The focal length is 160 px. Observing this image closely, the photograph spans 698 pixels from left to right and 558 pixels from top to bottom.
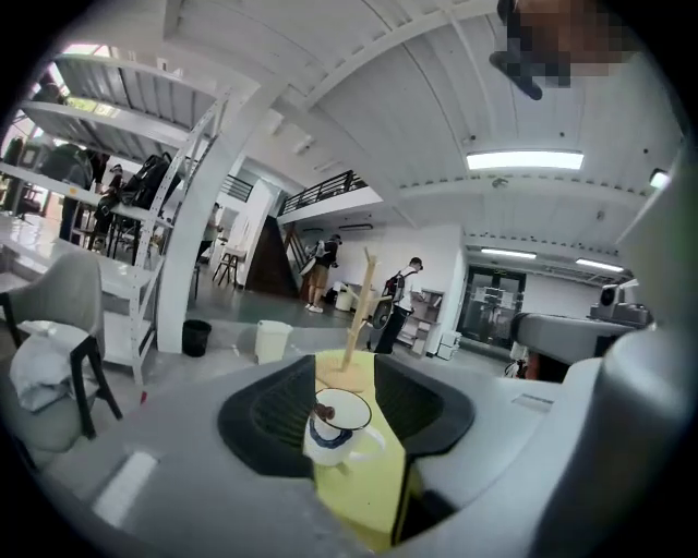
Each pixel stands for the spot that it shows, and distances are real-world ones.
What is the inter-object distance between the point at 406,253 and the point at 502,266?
3392 millimetres

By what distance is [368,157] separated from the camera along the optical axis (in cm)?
222.9

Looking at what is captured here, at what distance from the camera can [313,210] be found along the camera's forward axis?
476.1cm

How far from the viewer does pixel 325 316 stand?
118.28 inches

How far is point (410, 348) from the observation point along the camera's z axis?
3.21 meters

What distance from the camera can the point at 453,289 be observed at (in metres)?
3.23

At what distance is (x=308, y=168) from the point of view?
7.28m

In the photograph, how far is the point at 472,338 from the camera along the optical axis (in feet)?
14.71

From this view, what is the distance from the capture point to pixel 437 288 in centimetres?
320.7

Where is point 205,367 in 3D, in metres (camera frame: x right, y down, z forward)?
(-1.195, 0.756, 1.016)

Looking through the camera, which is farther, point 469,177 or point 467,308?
point 467,308

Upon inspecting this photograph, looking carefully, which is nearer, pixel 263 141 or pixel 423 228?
pixel 423 228

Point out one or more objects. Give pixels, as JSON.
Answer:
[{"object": "cup", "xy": [333, 427]}]

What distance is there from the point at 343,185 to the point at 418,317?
427.5 centimetres

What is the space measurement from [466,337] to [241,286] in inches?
259.74

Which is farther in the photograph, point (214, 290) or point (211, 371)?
point (214, 290)

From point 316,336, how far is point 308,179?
8007 mm

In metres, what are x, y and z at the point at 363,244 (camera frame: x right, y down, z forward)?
(0.439, -0.957, 4.668)
